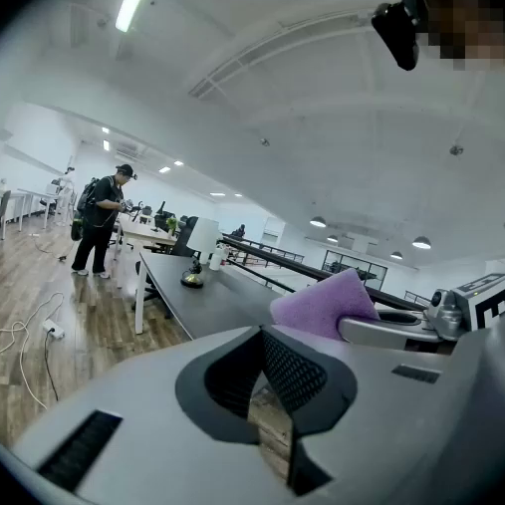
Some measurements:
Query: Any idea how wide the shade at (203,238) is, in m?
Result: 0.128 m
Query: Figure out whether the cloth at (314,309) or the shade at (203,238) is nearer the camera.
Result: The cloth
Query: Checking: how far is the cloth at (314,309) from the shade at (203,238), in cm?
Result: 67.8 cm
